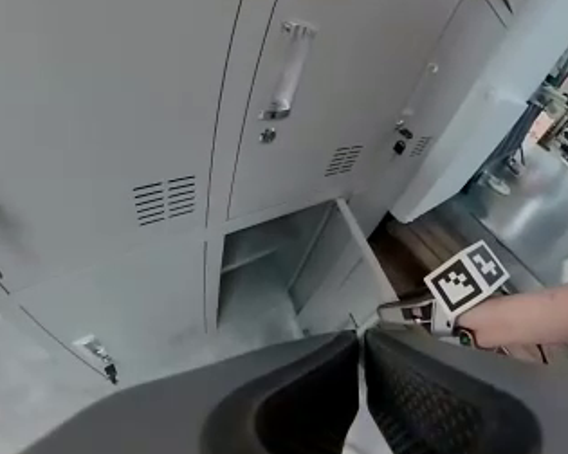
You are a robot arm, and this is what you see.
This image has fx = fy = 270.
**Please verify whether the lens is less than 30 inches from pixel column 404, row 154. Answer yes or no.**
yes

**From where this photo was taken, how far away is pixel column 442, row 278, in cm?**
30.6 centimeters

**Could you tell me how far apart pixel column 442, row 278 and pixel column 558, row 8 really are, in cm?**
80.6 centimeters

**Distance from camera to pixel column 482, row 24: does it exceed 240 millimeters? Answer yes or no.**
yes

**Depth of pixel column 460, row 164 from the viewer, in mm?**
704 millimeters

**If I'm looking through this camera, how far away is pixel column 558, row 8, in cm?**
34.3 centimeters

